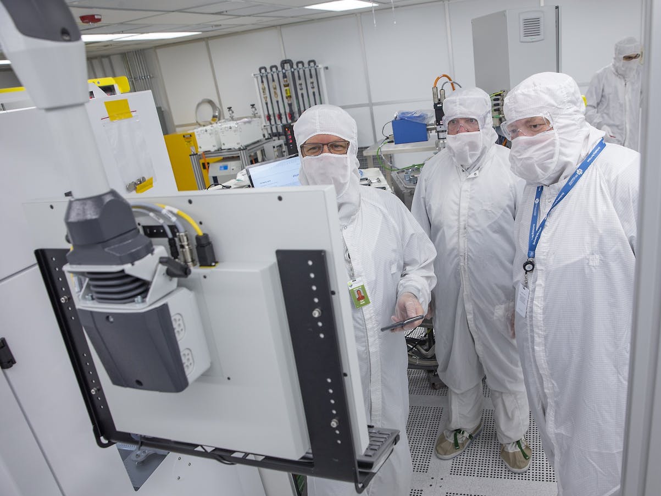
Does the badge reel measure less than 6 centimetres from side to side? Return a boolean.

True

What length does the black-framed eyeglasses have?

Around 14 centimetres, longest side.

Find the distance between the badge reel and the camera.

I'd estimate 159 centimetres.

What does the badge reel measure lengthwise?

Around 16 centimetres, longest side.

